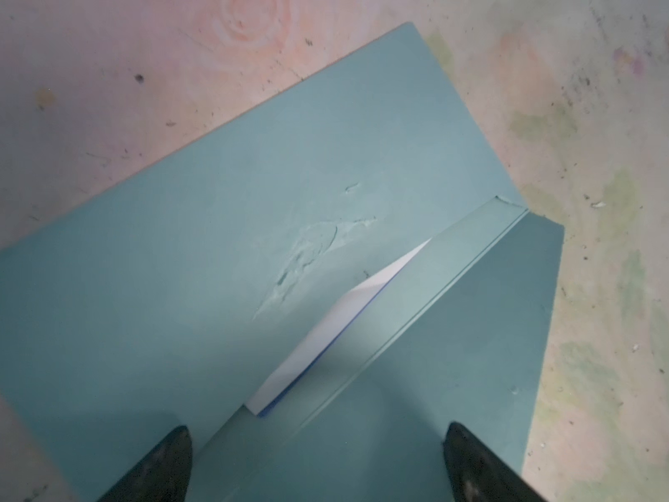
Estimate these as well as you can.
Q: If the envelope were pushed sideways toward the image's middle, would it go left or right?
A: right
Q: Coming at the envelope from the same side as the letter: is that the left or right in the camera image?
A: right
